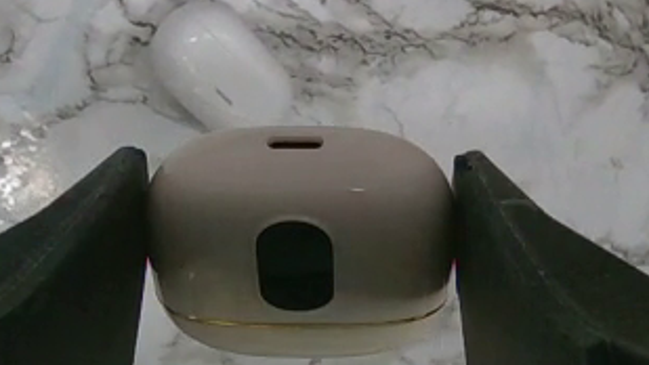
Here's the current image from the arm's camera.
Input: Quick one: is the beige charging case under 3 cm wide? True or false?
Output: False.
